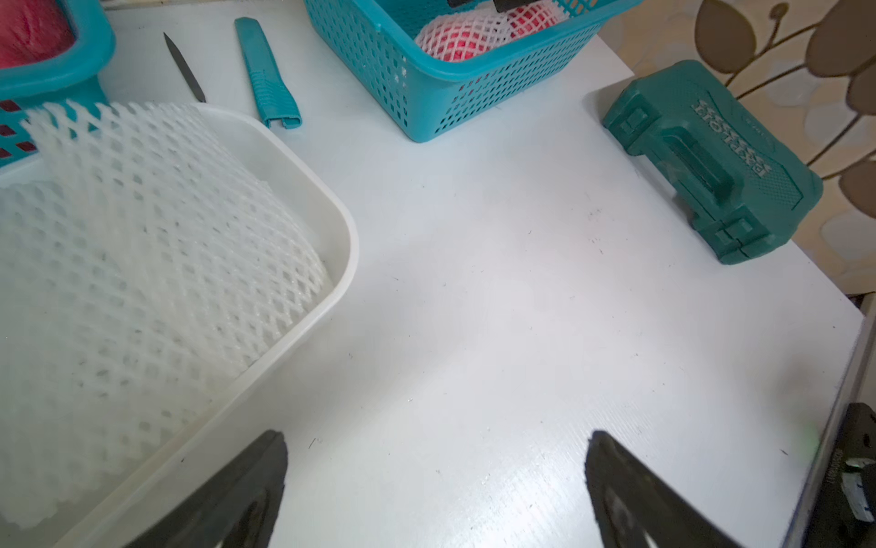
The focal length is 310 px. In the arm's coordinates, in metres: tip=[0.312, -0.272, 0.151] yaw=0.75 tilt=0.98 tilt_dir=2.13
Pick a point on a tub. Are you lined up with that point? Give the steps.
Tub: at (342, 227)
Where the gripper would land, going straight down: (384, 445)
Error right in the picture ≈ -0.043 m
Error up in the picture ≈ 0.114 m
Picture right, in the arm's axes = (cos(yaw), sin(yaw)) = (cos(0.75), sin(0.75)) = (0.732, 0.682)
Picture up, in the arm's axes = (-sin(yaw), cos(yaw)) = (-0.682, 0.732)
Move = error right × picture right + error up × picture up = -0.043 × (0.732, 0.682) + 0.114 × (-0.682, 0.732) = (-0.109, 0.054) m
New position = tip + move = (0.312, -0.272) + (-0.109, 0.054) = (0.203, -0.218) m
Length of the move = √((-0.109)² + 0.054²) = 0.122 m
Lined up (within 0.02 m)? 0.122 ≥ 0.02, so no
